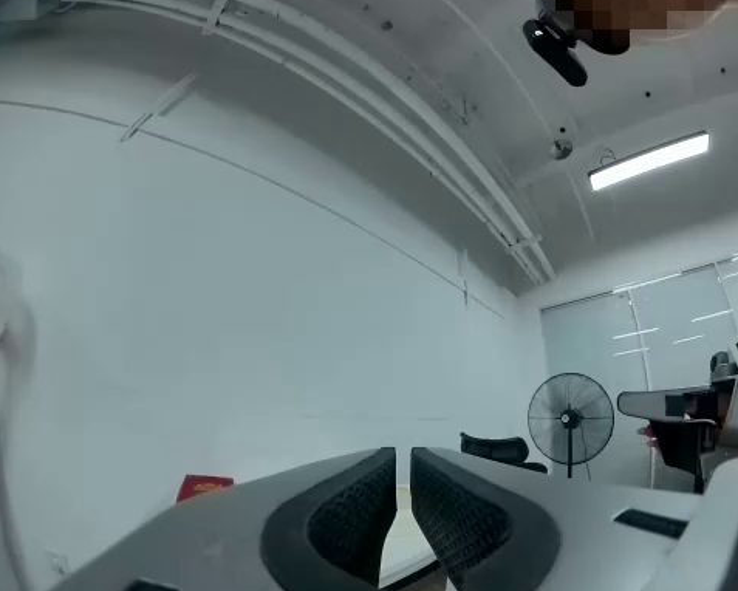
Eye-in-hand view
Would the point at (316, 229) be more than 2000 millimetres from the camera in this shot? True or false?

False.

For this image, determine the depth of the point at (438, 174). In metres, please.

1.604 metres.

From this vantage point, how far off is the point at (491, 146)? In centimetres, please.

190.0 centimetres.

